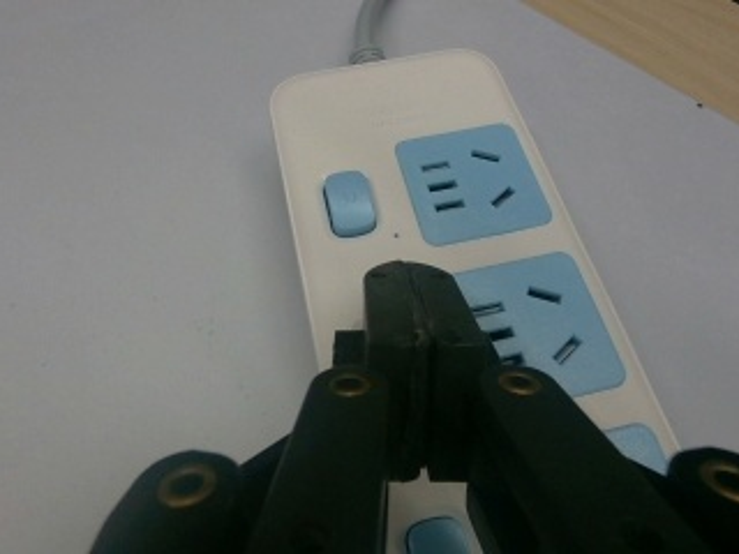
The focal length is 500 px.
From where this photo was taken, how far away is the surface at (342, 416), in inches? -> 2.5 inches
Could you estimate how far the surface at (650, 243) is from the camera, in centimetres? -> 15.9 centimetres
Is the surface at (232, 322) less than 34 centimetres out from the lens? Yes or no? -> yes
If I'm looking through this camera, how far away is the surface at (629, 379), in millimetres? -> 109 millimetres
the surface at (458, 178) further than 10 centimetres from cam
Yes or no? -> yes
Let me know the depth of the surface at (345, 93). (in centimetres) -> 14.7 centimetres
